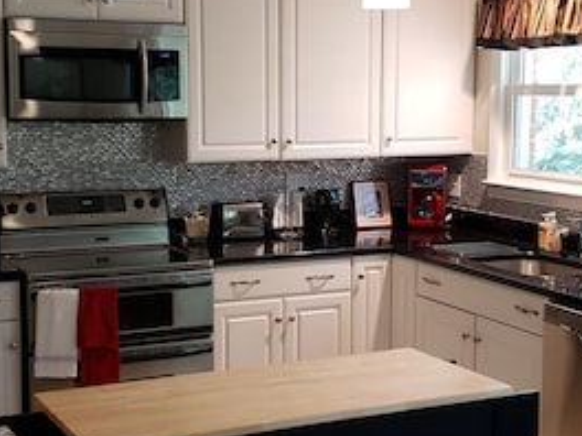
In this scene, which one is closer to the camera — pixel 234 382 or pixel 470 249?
pixel 234 382

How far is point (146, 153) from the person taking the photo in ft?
15.2

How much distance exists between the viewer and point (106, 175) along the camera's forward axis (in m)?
4.58

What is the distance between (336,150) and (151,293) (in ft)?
3.81

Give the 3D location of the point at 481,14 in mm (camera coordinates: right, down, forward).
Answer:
(899, -962, 4816)

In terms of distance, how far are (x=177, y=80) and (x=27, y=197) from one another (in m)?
0.80

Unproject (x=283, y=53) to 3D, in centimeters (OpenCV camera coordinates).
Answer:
(-3, -73, 454)

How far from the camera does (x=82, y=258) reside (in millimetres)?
4253

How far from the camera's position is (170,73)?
4.30 meters

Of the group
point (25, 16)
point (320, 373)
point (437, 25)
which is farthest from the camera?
point (437, 25)

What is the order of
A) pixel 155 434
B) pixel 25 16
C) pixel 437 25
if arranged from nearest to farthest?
pixel 155 434, pixel 25 16, pixel 437 25

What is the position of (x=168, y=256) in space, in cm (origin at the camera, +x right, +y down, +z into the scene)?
(-51, 16, 432)

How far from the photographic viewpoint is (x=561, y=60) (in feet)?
14.7

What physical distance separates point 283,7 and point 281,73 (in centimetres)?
29

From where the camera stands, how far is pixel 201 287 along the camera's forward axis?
417 cm

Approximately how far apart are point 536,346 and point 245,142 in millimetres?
1572

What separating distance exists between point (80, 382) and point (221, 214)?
1133mm

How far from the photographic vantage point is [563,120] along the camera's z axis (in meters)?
4.51

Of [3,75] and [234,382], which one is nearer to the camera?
[234,382]

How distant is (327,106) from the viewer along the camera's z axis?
466 centimetres

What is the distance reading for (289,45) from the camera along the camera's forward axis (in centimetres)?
454

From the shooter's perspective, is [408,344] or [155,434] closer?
[155,434]

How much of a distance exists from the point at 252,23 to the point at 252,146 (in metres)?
0.54
